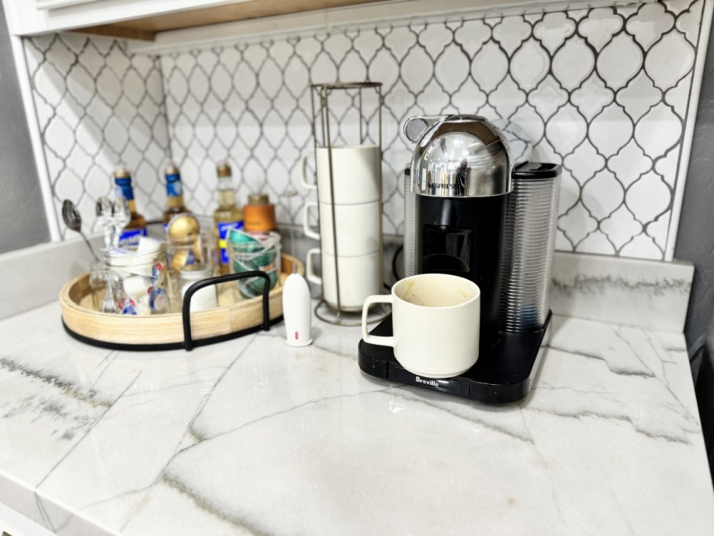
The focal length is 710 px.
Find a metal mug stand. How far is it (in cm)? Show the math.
Position in the image: (326, 138)
Edge pixels: (340, 84), (350, 324)
Span in the image = √((350 − 340)² + (324 − 84)²) = 240 px
Real span ≈ 32.9 cm
Depth = focal length × real span ÷ span in the image = 710 × 32.9 ÷ 240 = 97.3 cm
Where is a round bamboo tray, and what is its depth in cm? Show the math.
Position in the image: (172, 322)
Edge pixels: (64, 327), (280, 310)
Span in the image = √((280 − 64)² + (327 − 310)²) = 217 px
Real span ≈ 27.3 cm
Depth = focal length × real span ÷ span in the image = 710 × 27.3 ÷ 217 = 89.3 cm
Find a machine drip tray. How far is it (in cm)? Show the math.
Position in the image: (477, 382)
Edge pixels: (359, 366), (538, 366)
Span in the image = 538 − 359 = 179 px
Real span ≈ 19.5 cm
Depth = focal length × real span ÷ span in the image = 710 × 19.5 ÷ 179 = 77.3 cm
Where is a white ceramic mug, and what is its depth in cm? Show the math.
Position in the image: (430, 324)
Edge pixels: (368, 297), (477, 344)
Span in the image = √((477 − 368)² + (344 − 297)²) = 119 px
Real span ≈ 12.6 cm
Depth = focal length × real span ÷ span in the image = 710 × 12.6 ÷ 119 = 75.2 cm
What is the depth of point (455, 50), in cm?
94.7
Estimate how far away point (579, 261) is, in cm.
93.8
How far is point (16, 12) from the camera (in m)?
0.975
